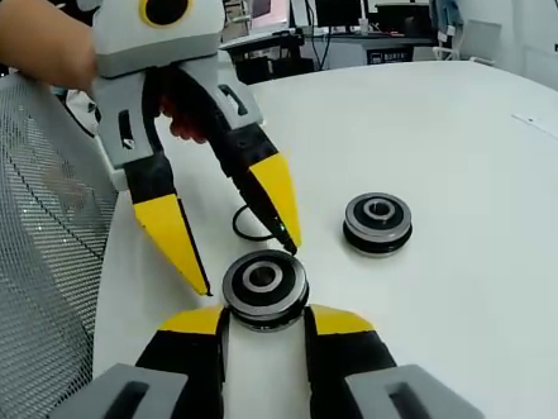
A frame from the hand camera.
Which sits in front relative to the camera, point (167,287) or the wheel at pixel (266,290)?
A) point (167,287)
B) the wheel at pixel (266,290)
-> B)
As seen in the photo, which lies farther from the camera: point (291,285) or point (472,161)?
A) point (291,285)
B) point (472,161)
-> B)
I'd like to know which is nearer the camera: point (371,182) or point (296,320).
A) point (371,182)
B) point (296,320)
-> B)
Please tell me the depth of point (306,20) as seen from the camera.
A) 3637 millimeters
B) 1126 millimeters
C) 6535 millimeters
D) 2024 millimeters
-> A)
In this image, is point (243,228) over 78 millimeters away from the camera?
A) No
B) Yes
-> B)
